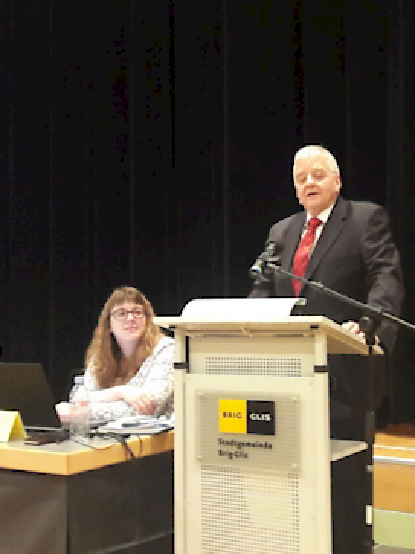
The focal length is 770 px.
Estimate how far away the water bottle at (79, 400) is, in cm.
219.7
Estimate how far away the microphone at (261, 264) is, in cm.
226.6
